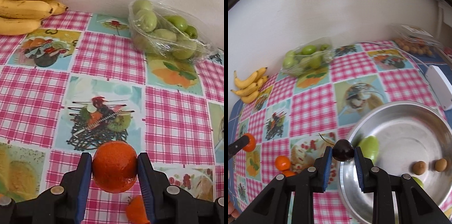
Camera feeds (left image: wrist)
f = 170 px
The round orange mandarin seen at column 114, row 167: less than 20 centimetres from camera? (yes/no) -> Yes
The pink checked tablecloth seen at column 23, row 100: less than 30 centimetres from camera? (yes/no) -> Yes
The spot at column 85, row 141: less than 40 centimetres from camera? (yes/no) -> Yes
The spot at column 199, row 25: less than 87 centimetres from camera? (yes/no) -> Yes
